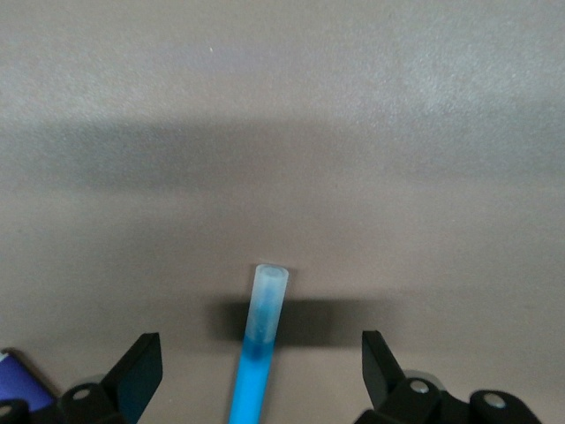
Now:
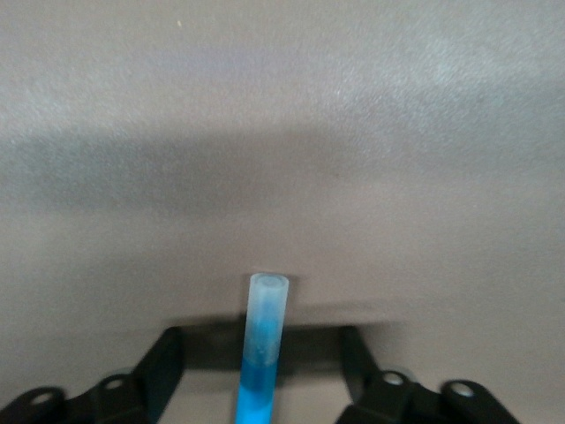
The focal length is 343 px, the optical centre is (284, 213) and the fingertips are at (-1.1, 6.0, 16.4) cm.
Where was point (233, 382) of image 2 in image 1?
[235, 349]
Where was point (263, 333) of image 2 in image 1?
[264, 315]
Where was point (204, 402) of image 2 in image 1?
[209, 363]
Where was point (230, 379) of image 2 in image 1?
[233, 347]
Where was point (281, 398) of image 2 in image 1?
[278, 365]
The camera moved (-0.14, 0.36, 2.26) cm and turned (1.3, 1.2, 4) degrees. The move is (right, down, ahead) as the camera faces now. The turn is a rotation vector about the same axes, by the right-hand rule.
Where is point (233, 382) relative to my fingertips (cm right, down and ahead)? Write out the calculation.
Same point in image 1: (235, 349)
Lens distortion: small, but there's too little parallax to triangulate reliably
Depth by eye ≈ 14.8 cm
Right of the camera = (x − centre x) × depth ÷ focal length = (233 − 284) × 14.8 ÷ 343 = -2.2 cm
Down from the camera = (y − centre y) × depth ÷ focal length = (382 − 213) × 14.8 ÷ 343 = 7.3 cm
From the fingertips = (right, down, depth) − fingertips = (-2.2, 7.3, 14.8) − (-1.1, 6.0, 16.4) = (-1.1, 1.3, -1.6) cm
Between the fingers? maybe
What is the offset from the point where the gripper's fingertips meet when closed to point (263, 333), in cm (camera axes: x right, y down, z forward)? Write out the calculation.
Same point in image 1: (264, 315)
Lens distortion: small
With the camera's turn undone = (264, 315) rotated by (-1.3, -1.2, -4) degrees = (264, 325)
Disparity in y = 325 − 333 = -8 px, too small to triangulate
Depth by eye ≈ 12.9 cm
Right of the camera = (x − centre x) × depth ÷ focal length = (263 − 284) × 12.9 ÷ 343 = -0.8 cm
Down from the camera = (y − centre y) × depth ÷ focal length = (333 − 213) × 12.9 ÷ 343 = 4.5 cm
From the fingertips = (right, down, depth) − fingertips = (-0.8, 4.5, 12.9) − (-1.1, 6.0, 16.4) = (0.3, -1.5, -3.5) cm
Between the fingers? no
